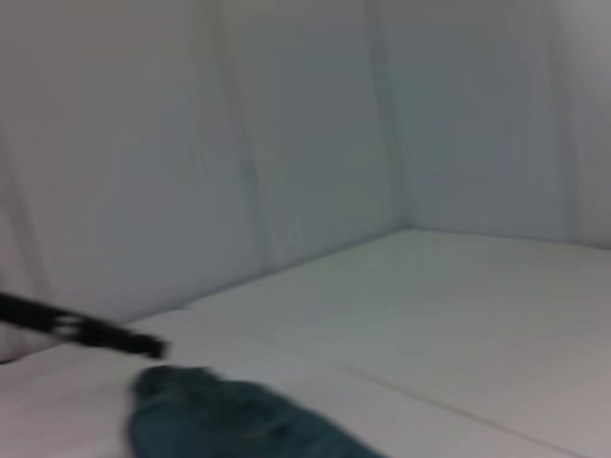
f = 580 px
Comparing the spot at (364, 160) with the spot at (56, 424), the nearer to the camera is the spot at (56, 424).
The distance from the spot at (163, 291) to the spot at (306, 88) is 39.5 cm.
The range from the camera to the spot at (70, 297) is 80.4 cm.
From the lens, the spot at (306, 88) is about 94.4 cm away.
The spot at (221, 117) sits 87.6 cm from the camera.
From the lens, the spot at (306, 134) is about 95.6 cm away.
